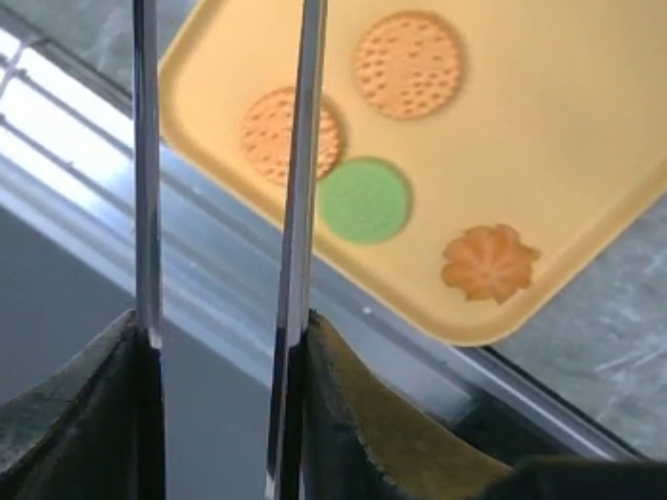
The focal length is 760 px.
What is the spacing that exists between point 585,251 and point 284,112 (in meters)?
0.159

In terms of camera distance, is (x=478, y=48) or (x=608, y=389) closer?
(x=478, y=48)

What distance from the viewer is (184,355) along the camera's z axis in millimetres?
434

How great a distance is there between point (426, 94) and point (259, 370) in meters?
0.184

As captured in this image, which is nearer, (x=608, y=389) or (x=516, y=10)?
(x=516, y=10)

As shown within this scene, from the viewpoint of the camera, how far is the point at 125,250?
41.0 cm

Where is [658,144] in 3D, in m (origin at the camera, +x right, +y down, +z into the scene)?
(0.146, -0.048, 0.357)

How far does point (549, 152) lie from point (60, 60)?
0.801 ft

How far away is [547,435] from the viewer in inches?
16.99

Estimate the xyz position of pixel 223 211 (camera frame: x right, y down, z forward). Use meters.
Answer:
(-0.059, -0.020, 0.395)

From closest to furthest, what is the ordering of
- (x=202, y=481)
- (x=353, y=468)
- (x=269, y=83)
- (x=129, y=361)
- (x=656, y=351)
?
(x=353, y=468), (x=129, y=361), (x=269, y=83), (x=656, y=351), (x=202, y=481)

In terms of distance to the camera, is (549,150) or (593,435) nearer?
(549,150)

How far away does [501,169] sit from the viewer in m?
0.370

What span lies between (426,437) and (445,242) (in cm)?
30.5

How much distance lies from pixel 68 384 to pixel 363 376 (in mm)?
41

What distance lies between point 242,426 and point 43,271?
14.9 centimetres

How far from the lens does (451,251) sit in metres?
0.387

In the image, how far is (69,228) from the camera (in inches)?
16.06

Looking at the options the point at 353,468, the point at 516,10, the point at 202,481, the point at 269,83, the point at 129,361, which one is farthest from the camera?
the point at 202,481

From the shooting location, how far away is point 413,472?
74 mm

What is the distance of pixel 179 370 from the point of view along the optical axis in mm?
439

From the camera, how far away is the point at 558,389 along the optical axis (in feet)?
1.380

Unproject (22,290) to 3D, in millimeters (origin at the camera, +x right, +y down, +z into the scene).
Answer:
(-183, 24, 427)
